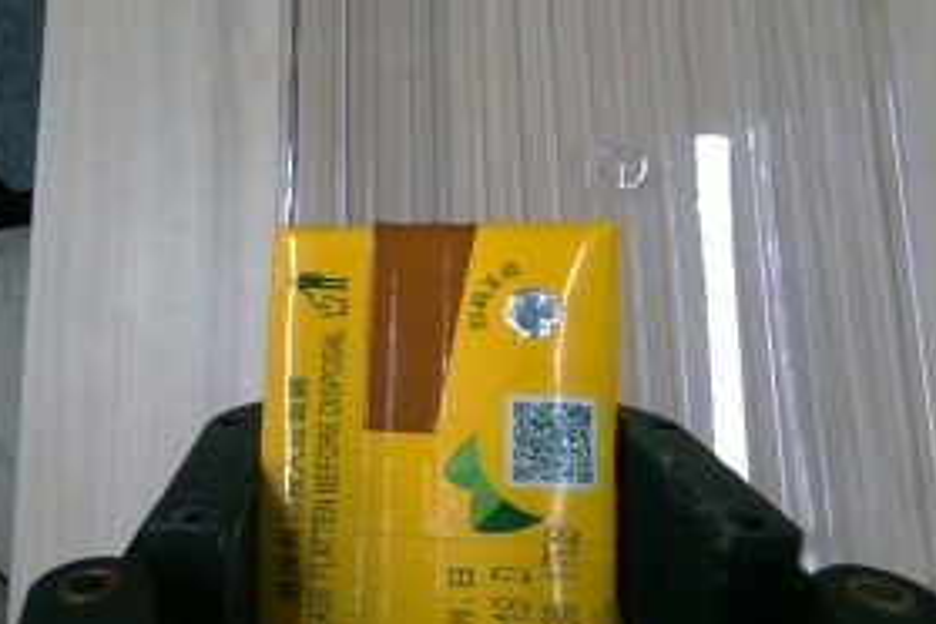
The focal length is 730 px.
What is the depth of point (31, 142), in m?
0.93
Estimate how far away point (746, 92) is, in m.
0.20
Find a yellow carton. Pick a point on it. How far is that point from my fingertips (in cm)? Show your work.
Where the fingertips would meet: at (422, 445), depth: about 11.2 cm
Yellow carton: at (444, 504), depth: about 6.7 cm
Forward = object depth - fingertip depth = 6.7 - 11.2 = -4.5 cm
Right of the fingertips: about -0.2 cm
Down from the fingertips: about 0.3 cm
Distance = sqrt(forward^2 + right^2 + down^2) = sqrt((-4.5)^2 + (-0.2)^2 + 0.3^2) = 4.5 cm
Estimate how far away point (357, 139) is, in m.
0.21
